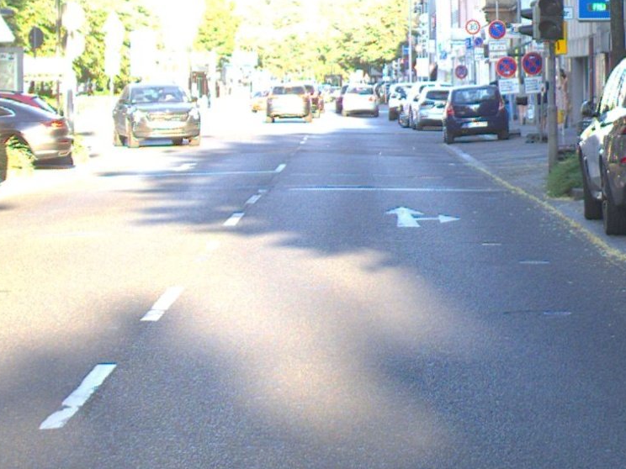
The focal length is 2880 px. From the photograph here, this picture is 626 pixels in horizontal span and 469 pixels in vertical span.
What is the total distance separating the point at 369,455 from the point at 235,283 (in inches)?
393

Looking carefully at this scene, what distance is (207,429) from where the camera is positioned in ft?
42.7

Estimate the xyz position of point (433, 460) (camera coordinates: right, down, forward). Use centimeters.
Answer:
(50, 93, 1193)

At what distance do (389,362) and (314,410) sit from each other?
98.9 inches

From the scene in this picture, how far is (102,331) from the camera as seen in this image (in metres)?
18.0

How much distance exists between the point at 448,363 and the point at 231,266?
7.88 meters

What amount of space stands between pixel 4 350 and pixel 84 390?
7.64ft

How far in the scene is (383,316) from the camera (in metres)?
19.4

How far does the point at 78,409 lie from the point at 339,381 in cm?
174

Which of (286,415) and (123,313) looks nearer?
(286,415)

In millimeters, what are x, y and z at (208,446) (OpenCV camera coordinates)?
(-445, 897, 12347)

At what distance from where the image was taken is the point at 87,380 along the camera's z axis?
15066mm

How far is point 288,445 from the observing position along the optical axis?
485 inches

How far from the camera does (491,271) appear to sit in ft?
77.9

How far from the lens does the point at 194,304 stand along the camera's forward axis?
65.9 ft

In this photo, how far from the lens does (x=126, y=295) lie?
2088 cm

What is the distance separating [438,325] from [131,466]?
23.5ft

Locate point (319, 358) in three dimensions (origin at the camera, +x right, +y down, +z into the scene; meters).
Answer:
(0.04, 0.69, 16.27)

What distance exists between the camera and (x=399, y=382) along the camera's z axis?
49.7 ft
